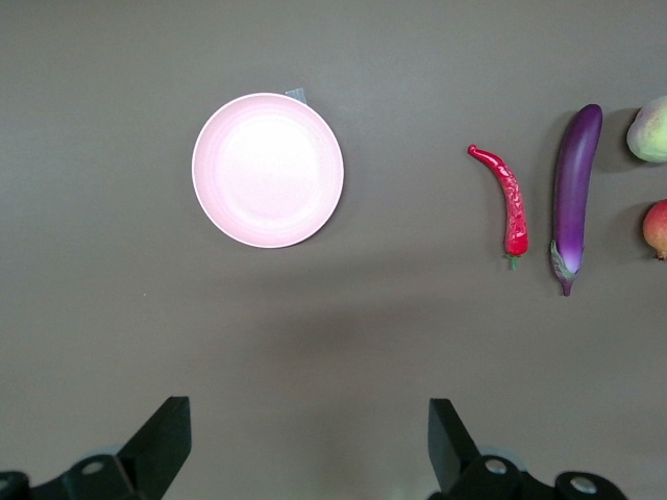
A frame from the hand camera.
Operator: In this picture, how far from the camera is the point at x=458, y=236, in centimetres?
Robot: 55.9 centimetres
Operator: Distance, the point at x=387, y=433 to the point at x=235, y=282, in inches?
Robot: 12.8 inches
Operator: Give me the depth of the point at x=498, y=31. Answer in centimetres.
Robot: 50.9 centimetres
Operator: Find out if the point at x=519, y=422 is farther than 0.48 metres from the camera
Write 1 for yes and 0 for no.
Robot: 1
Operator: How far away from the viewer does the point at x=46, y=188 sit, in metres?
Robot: 0.555 metres
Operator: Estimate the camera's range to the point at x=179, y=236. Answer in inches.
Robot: 22.2 inches
